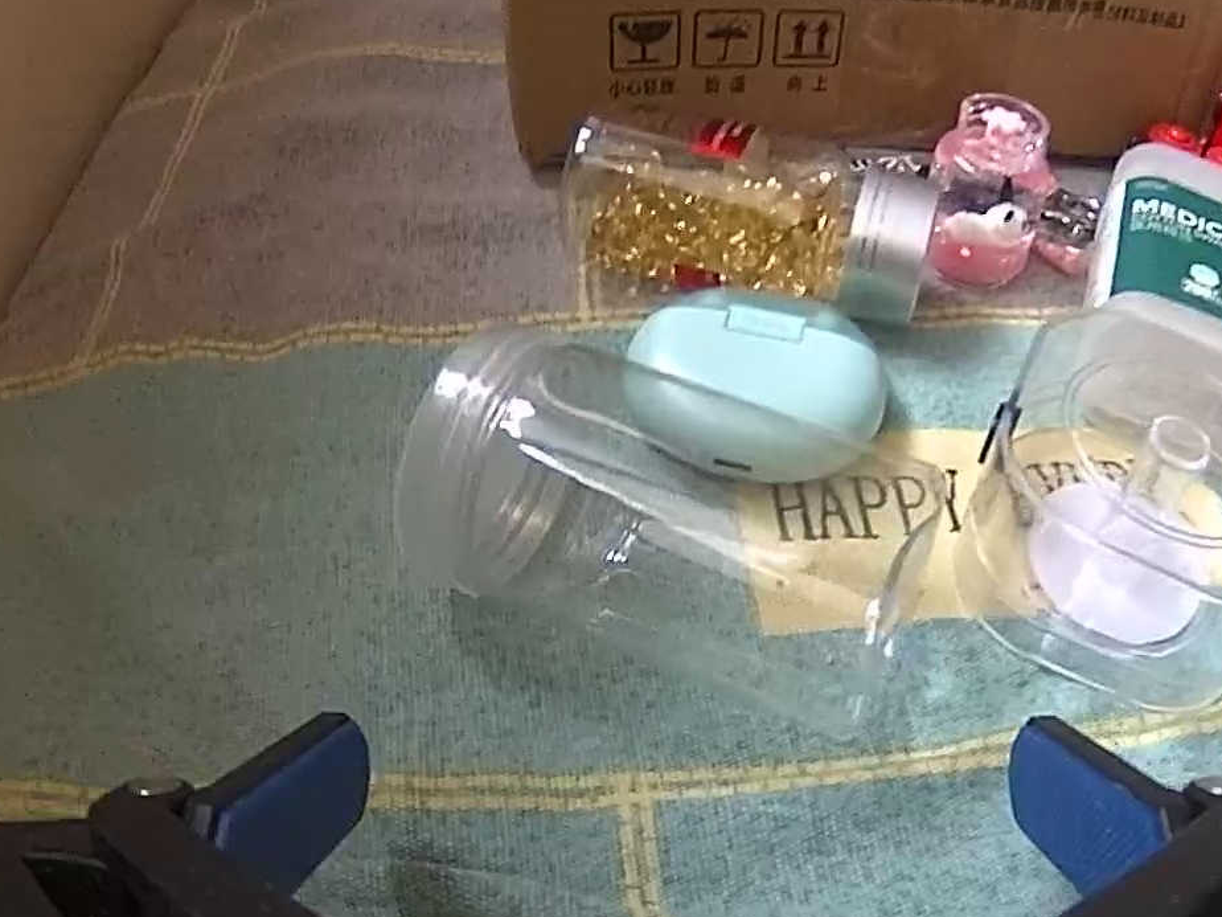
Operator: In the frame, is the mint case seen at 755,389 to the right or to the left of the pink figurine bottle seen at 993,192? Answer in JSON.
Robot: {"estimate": "left"}
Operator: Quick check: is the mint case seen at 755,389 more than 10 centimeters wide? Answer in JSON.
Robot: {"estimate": false}
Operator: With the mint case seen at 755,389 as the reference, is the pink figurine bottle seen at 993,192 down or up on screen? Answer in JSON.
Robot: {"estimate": "up"}
